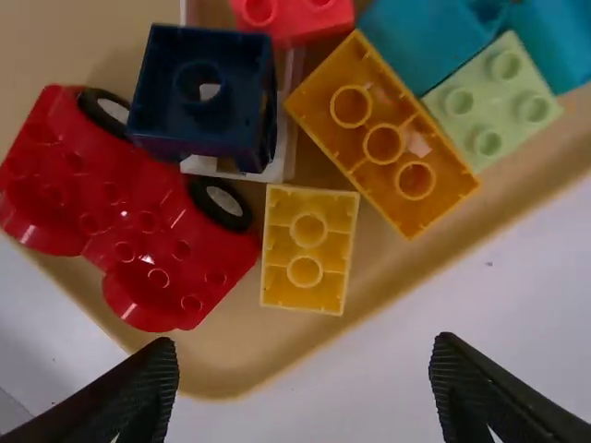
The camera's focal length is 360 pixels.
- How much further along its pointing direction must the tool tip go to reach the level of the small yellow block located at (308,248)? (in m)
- 0.045 m more.
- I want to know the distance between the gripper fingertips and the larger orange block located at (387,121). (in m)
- Looks like 0.076 m.
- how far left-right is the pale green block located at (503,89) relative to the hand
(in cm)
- Should be 6.1 cm right.
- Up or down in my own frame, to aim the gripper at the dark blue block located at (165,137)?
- Shift up.
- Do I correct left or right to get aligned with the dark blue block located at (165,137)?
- Left, no doubt.
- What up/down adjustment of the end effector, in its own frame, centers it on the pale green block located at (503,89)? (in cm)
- Move the gripper 6.2 cm up.
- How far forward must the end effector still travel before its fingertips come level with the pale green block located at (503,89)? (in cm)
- About 4.6 cm, forward only.
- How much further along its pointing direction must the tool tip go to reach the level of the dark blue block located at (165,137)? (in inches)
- Estimated 0.9 in.
